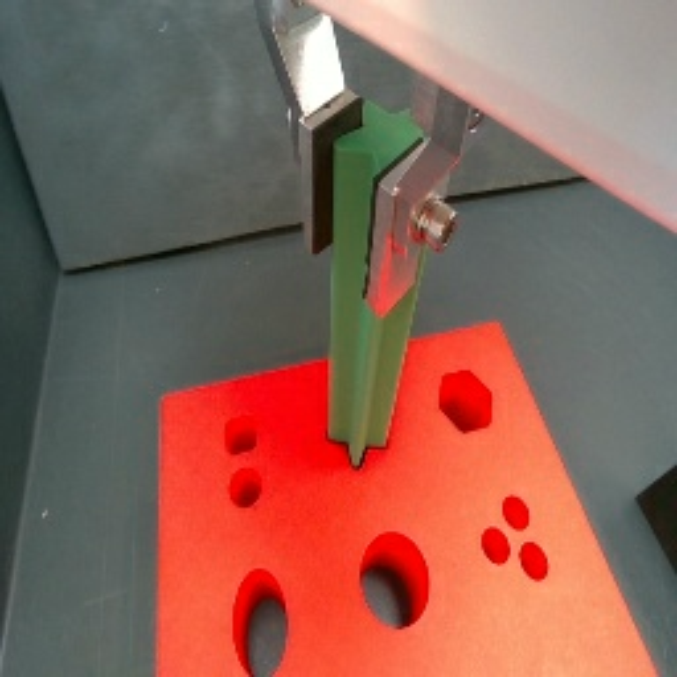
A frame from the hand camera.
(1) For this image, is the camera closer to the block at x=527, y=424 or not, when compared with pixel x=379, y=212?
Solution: No
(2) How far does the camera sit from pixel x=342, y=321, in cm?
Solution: Approx. 16.6 cm
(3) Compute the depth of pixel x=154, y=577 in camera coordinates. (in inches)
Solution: Approx. 9.9 in
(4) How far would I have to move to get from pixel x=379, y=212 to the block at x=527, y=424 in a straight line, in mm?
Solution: Approx. 183 mm
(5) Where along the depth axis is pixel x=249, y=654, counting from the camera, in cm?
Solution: Approx. 23.3 cm
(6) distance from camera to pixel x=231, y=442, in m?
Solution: Approx. 0.253 m
